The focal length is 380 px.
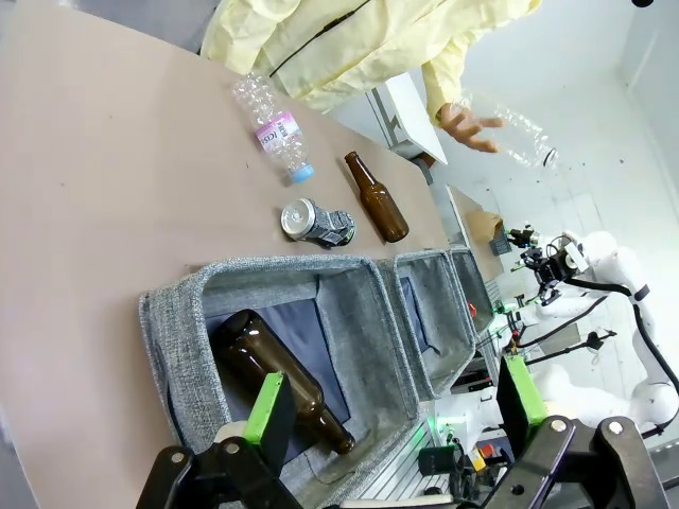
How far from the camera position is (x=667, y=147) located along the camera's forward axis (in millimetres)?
2534

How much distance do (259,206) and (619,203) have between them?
356.4cm

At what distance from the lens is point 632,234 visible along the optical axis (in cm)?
277.0

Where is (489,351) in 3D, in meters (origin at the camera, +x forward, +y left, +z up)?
(2.027, -0.801, -0.436)

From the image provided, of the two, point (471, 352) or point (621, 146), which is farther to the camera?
point (621, 146)

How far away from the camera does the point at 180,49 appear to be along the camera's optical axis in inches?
15.68

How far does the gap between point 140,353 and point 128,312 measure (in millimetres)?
34

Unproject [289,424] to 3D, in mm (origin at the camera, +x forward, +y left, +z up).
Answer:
(128, 21, -53)

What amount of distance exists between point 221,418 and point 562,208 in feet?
11.963

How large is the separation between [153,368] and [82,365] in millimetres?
60

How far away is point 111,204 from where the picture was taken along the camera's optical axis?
282 mm

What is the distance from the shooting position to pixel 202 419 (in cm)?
23.5

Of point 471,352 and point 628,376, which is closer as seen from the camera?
point 471,352

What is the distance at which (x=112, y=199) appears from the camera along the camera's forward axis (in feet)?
0.928

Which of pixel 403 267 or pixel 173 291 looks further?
pixel 403 267

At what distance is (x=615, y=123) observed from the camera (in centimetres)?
285.0

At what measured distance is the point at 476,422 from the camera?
98.5 centimetres
